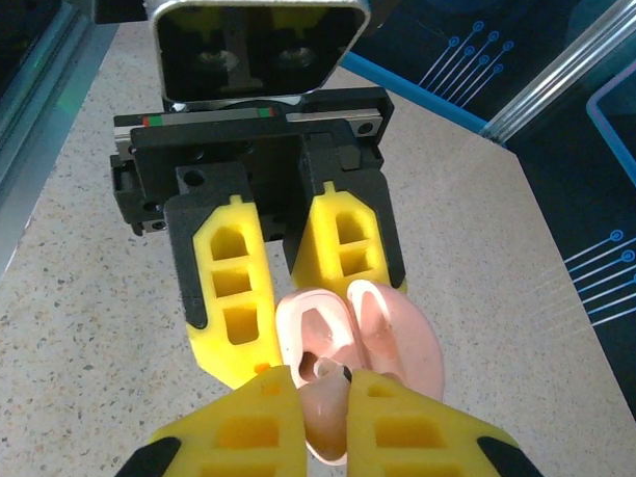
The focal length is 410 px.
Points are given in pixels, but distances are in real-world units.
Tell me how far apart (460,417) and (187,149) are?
0.331ft

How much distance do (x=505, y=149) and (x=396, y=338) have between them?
80.3cm

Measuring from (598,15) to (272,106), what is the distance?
0.793 meters

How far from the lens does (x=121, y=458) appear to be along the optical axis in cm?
24.0

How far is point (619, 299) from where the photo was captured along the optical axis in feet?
1.894

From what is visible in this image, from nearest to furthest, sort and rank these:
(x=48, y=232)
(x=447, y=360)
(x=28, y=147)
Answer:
(x=48, y=232), (x=28, y=147), (x=447, y=360)

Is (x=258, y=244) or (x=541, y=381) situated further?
(x=541, y=381)

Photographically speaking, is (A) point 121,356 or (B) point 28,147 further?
(B) point 28,147

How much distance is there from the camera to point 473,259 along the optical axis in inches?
21.06

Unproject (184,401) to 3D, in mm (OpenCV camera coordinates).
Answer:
(-90, 110, 273)

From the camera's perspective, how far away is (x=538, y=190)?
2.448 feet

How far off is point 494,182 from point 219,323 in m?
0.675

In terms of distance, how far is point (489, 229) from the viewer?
59.9 centimetres

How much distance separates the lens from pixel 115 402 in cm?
25.4

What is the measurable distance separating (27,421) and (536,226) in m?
0.713

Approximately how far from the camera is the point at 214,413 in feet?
0.232

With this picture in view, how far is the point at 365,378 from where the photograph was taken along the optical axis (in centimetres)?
8.4

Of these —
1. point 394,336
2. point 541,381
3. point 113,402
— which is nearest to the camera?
point 394,336

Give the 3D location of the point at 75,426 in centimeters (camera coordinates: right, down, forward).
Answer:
(-14.3, 11.1, 23.7)

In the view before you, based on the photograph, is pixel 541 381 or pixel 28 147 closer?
pixel 28 147

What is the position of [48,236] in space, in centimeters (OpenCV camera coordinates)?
(-19.1, -0.1, 28.7)

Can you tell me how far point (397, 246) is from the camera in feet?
0.428

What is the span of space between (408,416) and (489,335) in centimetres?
44.7
